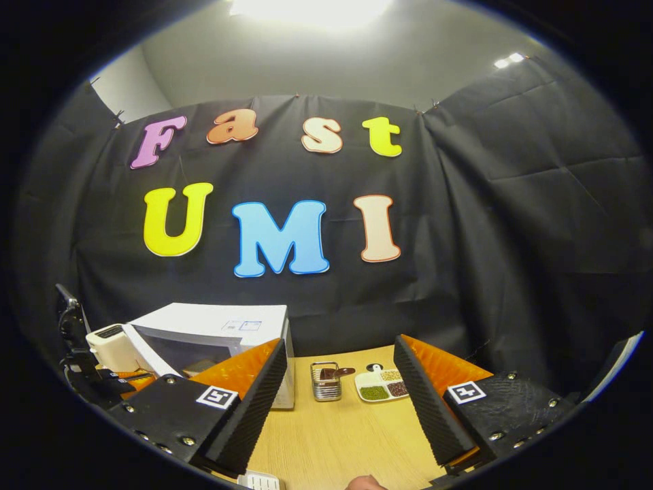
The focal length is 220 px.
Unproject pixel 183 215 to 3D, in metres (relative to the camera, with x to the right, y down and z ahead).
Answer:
(-0.550, -0.131, 0.708)

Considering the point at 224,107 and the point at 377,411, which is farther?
the point at 224,107

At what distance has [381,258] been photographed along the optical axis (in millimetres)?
819

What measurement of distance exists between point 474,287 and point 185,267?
1.112 meters

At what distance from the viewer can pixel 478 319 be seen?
672 mm

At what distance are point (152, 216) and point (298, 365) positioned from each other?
846 millimetres

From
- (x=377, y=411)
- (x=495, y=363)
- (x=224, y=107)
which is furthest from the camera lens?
(x=224, y=107)

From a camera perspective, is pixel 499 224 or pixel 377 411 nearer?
pixel 377 411

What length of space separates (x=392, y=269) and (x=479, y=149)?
2.275ft

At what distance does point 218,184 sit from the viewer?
74.9cm

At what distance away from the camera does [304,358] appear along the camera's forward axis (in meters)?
0.674

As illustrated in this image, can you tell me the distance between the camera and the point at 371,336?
2.492ft

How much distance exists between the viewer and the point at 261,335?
1.304ft

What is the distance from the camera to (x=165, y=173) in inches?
27.44

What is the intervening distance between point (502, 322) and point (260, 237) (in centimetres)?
99.9

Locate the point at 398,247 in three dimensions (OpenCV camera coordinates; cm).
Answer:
(28.9, 1.0, 83.8)

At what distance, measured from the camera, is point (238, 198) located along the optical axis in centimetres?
76.0

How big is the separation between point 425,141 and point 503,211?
1.863 feet

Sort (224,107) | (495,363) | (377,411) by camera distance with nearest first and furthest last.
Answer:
(377,411)
(495,363)
(224,107)

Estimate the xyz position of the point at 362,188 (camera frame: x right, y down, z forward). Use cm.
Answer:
(14.3, -26.2, 85.0)

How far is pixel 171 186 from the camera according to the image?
2.305ft

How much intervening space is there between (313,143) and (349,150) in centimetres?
15.9
